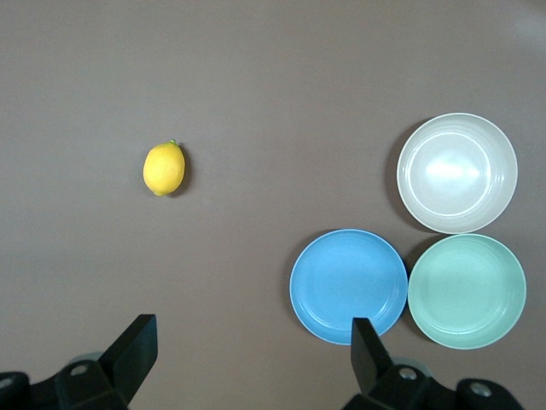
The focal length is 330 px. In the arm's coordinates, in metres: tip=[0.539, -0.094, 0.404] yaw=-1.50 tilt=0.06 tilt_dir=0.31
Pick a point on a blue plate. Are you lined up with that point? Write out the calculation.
Blue plate: at (350, 275)
Going straight down, the gripper lands at: (273, 237)
Gap right in the picture ≈ 0.130 m
Gap up in the picture ≈ -0.066 m
Picture right, in the arm's axes = (cos(yaw), sin(yaw)) = (cos(-1.50), sin(-1.50)) = (0.071, -0.997)
Picture up, in the arm's axes = (-sin(yaw), cos(yaw)) = (0.997, 0.071)
Move = gap right * picture right + gap up * picture up = 0.130 * (0.071, -0.997) + (-0.066) * (0.997, 0.071) = (-0.057, -0.134) m
Goal = tip + move = (0.539, -0.094) + (-0.057, -0.134) = (0.482, -0.228) m
Length of the move = sqrt((-0.057)^2 + (-0.134)^2) = 0.146 m
Lined up (within 0.02 m)? 0.146 >= 0.02, so no
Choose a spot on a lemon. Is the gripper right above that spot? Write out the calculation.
Lemon: at (165, 162)
Going straight down, the gripper lands at: (273, 237)
Gap right in the picture ≈ -0.163 m
Gap up in the picture ≈ 0.126 m
Picture right, in the arm's axes = (cos(yaw), sin(yaw)) = (cos(-1.50), sin(-1.50)) = (0.071, -0.997)
Picture up, in the arm's axes = (-sin(yaw), cos(yaw)) = (0.997, 0.071)
Move = gap right * picture right + gap up * picture up = -0.163 * (0.071, -0.997) + 0.126 * (0.997, 0.071) = (0.114, 0.171) m
Goal = tip + move = (0.539, -0.094) + (0.114, 0.171) = (0.653, 0.077) m
Length of the move = sqrt(0.114^2 + 0.171^2) = 0.206 m
Lined up (within 0.02 m)? 0.206 >= 0.02, so no
